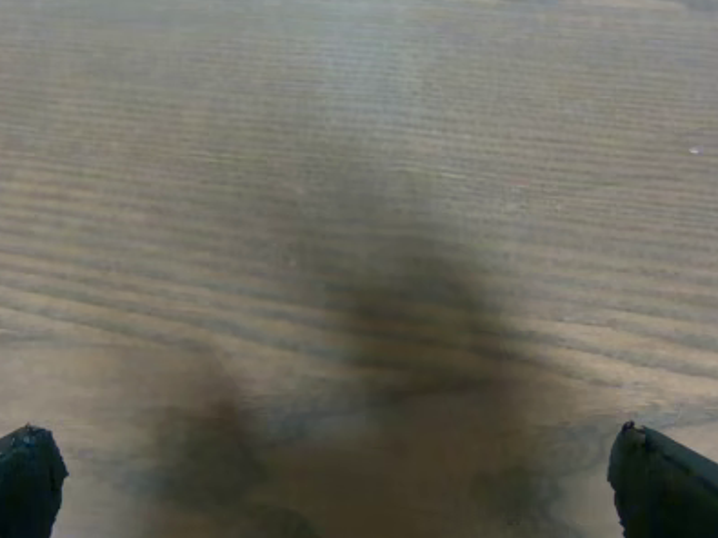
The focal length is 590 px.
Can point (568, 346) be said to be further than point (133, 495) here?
Yes

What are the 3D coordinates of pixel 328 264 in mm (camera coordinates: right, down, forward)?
(-11, -2, 207)

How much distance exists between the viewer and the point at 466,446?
18.0 cm

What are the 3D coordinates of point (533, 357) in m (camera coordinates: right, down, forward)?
(0.056, 0.028, 0.194)

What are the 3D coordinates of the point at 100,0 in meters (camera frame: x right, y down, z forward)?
(-0.122, -0.127, 0.269)

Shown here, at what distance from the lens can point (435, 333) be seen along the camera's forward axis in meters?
0.20

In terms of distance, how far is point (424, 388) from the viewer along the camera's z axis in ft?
0.62

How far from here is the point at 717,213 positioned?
0.722 ft

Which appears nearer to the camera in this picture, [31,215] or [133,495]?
[133,495]

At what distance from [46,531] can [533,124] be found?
21.3 cm

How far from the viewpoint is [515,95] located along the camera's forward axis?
24.5cm

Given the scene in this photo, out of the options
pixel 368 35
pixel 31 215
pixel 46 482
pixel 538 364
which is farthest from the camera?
pixel 368 35

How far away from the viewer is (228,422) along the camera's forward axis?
0.18 m

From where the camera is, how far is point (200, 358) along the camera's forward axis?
0.625 feet

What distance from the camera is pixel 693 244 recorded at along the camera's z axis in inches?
8.42

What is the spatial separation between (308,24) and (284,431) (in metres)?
0.18

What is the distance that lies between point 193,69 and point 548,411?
0.19 meters

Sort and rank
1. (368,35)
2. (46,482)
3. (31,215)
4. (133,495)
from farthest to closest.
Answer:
(368,35) → (31,215) → (133,495) → (46,482)

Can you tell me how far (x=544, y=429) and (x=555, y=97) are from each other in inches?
5.37

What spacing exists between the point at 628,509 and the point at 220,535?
115 millimetres

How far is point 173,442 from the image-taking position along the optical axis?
178 mm

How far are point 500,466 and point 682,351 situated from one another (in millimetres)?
72
